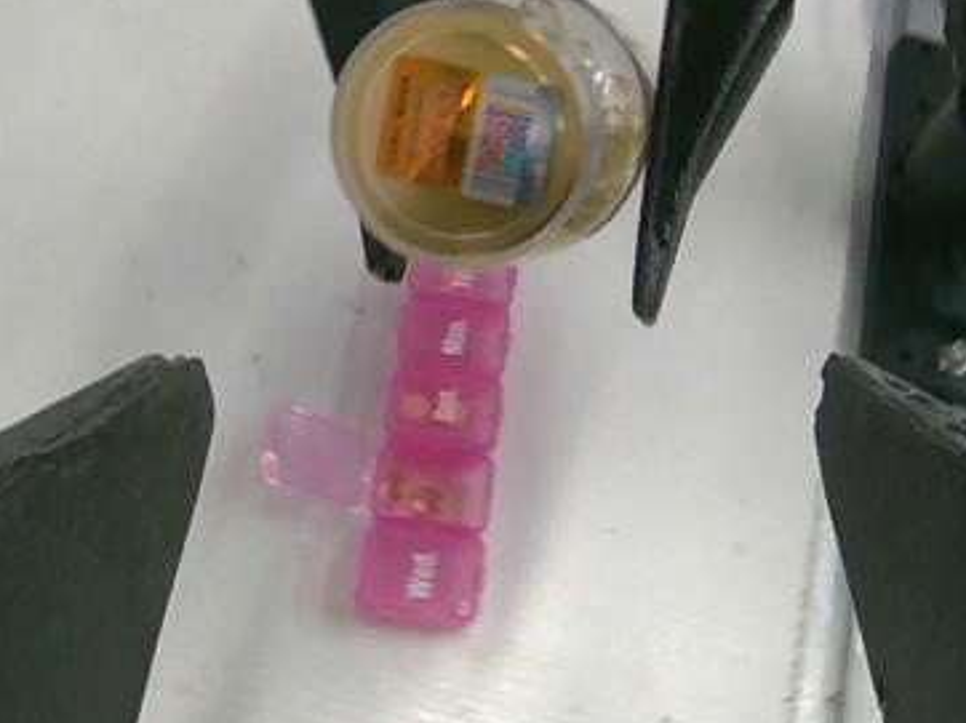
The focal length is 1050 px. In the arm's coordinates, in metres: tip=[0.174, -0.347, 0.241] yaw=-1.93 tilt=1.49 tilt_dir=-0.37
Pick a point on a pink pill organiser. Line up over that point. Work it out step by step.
Pink pill organiser: at (417, 476)
Going straight down, the gripper lands at: (417, 710)
Error right in the picture ≈ -0.005 m
Error up in the picture ≈ 0.068 m
Picture right, in the arm's axes = (cos(yaw), sin(yaw)) = (cos(-1.93), sin(-1.93)) = (-0.352, -0.936)
Picture up, in the arm's axes = (-sin(yaw), cos(yaw)) = (0.936, -0.352)
Move = error right × picture right + error up × picture up = -0.005 × (-0.352, -0.936) + 0.068 × (0.936, -0.352) = (0.065, -0.019) m
Goal = tip + move = (0.174, -0.347) + (0.065, -0.019) = (0.239, -0.366) m
Distance to move = √(0.065² + (-0.019)²) = 0.068 m
Lined up to begin with (within 0.02 m)? 0.068 ≥ 0.02, so no
